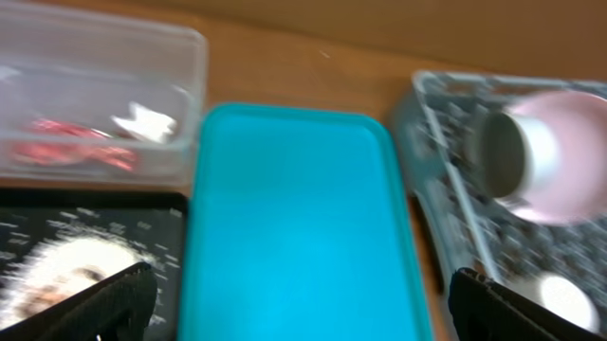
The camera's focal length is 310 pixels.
**Along the approach vector, what's the offset from the TCP to the teal tray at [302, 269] in cm? Just the number.**
23.4

